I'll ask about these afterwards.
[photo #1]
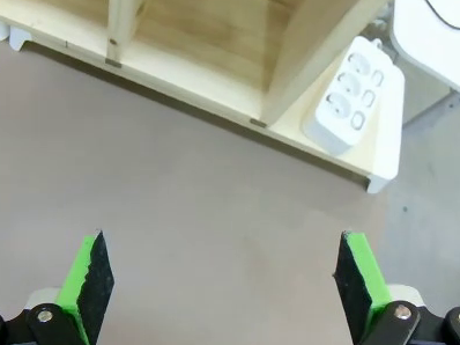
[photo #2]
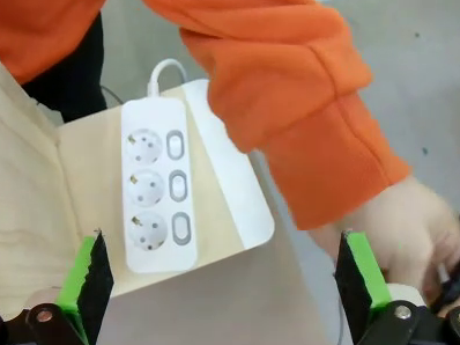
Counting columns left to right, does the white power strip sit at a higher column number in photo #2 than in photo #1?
no
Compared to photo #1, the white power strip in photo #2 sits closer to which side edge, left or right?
left
